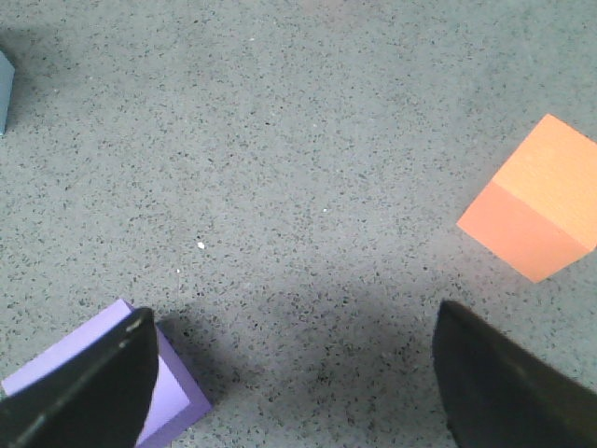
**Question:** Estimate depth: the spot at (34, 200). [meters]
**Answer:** Somewhere near 0.306 m.

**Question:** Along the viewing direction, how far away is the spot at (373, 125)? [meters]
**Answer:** Around 0.334 m.

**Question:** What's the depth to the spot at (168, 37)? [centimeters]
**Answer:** The camera is 36.5 cm from the spot at (168, 37).

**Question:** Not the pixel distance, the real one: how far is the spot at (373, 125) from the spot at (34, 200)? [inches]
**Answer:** Estimated: 9.3 in.

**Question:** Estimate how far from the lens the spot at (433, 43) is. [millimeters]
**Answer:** Roughly 367 mm from the viewpoint.

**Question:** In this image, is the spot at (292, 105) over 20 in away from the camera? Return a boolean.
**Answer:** False

